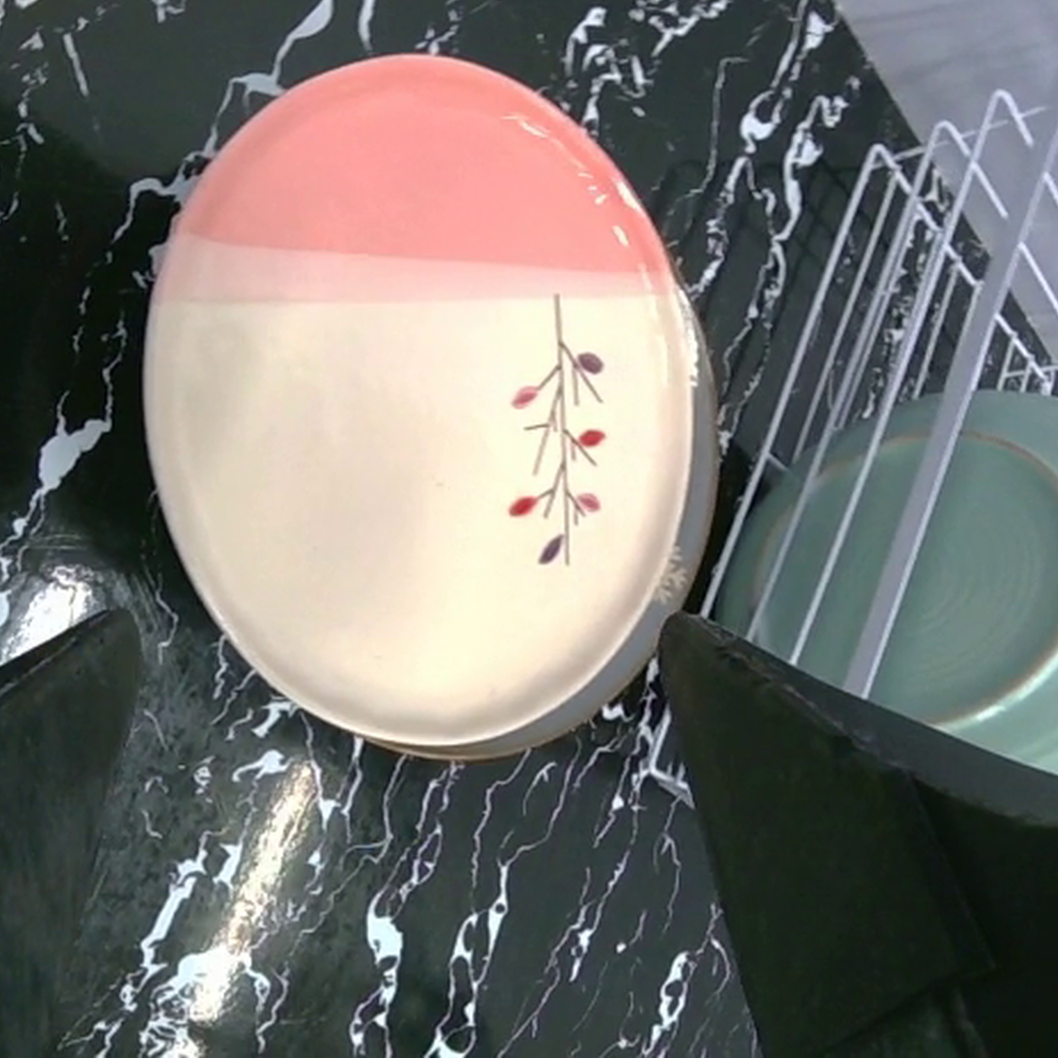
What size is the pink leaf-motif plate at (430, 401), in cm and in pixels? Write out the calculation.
Real size ≈ 21.6 cm
Opposite edges: (304, 85), (548, 735)
Size in pixels = √((548 − 304)² + (735 − 85)²) = 694 px
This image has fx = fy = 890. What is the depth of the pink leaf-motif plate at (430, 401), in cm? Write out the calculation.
Depth = focal length × real size / size in pixels = 890 × 21.6 / 694 = 27.7 cm
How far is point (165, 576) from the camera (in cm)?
30.5
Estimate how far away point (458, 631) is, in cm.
28.5
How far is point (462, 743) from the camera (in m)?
0.286
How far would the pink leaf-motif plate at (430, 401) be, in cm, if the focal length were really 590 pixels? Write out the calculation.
Depth = focal length × real size / size in pixels = 590 × 21.6 / 694 = 18.4 cm
